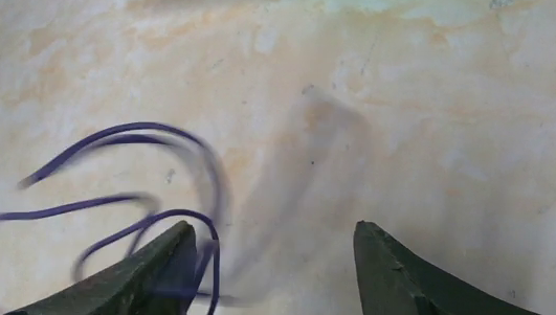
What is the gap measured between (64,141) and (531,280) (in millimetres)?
273

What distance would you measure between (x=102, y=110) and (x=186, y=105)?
7.2cm

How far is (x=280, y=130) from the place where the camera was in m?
0.210

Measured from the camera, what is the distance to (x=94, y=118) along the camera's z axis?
0.940 ft

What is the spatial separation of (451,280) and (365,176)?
0.298ft

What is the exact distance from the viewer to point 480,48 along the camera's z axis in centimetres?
17.4

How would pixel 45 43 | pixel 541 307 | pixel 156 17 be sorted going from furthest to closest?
pixel 45 43, pixel 156 17, pixel 541 307

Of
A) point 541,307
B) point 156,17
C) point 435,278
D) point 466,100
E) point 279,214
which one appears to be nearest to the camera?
point 435,278

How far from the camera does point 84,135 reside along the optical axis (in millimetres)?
287

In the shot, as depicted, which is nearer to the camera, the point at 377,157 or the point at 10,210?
the point at 377,157

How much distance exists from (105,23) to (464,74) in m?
0.245

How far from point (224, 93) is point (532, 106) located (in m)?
0.142

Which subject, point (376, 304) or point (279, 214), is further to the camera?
point (279, 214)

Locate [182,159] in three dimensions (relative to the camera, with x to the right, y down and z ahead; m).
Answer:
(-0.049, 0.001, 0.236)

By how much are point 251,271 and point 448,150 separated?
0.095 m

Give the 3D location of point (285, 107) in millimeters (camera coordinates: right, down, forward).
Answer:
(4, -23, 213)

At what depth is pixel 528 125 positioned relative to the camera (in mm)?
156

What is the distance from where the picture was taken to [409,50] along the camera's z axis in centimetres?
18.9

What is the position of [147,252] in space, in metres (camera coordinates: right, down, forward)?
(-0.032, 0.024, 0.112)

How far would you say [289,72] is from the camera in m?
0.218

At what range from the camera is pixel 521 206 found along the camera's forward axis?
0.488 ft

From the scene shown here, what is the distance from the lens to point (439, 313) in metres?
0.074

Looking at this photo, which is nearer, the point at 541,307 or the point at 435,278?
the point at 435,278
